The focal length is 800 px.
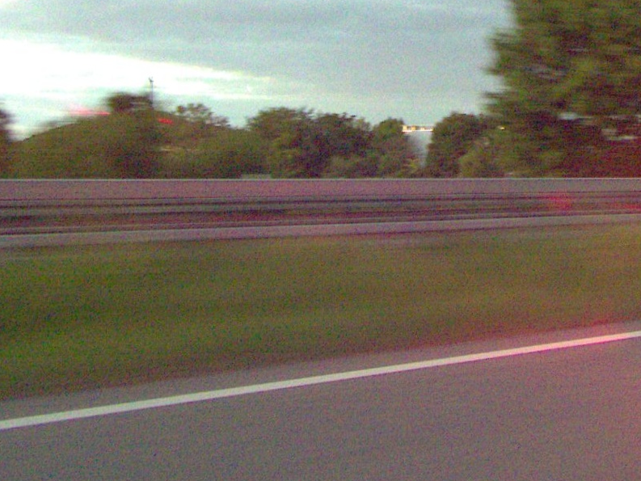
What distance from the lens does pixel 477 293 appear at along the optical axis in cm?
726

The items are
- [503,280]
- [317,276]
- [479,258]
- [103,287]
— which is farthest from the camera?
[479,258]

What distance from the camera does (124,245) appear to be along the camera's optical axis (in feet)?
23.1

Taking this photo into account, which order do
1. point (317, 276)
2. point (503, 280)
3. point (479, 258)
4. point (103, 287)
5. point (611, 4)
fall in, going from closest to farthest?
point (103, 287) < point (317, 276) < point (503, 280) < point (479, 258) < point (611, 4)

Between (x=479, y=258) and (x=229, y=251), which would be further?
(x=479, y=258)

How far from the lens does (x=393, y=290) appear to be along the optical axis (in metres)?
7.08

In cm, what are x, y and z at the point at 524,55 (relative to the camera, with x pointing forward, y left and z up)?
(2832, -749, 649)

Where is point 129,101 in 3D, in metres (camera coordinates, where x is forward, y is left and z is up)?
(40.96, 9.77, 6.90)

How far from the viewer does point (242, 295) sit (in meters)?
6.77

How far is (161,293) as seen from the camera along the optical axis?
21.4 ft

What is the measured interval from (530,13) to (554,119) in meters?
4.04

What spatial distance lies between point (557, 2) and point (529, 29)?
1348mm

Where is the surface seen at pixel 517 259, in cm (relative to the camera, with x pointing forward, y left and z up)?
(854, -213, -20)

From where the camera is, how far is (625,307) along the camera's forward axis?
4987mm

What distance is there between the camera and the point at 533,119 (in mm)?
28584

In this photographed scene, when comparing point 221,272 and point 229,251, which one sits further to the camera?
point 229,251

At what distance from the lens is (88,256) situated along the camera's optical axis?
7.07m

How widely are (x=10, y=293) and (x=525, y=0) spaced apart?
25431mm

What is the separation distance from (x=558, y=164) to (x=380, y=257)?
22.0 meters

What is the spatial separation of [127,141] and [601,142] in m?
17.5

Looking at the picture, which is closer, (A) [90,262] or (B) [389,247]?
(A) [90,262]

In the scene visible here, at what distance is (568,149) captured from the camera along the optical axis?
1134 inches

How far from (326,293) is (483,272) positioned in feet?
7.11
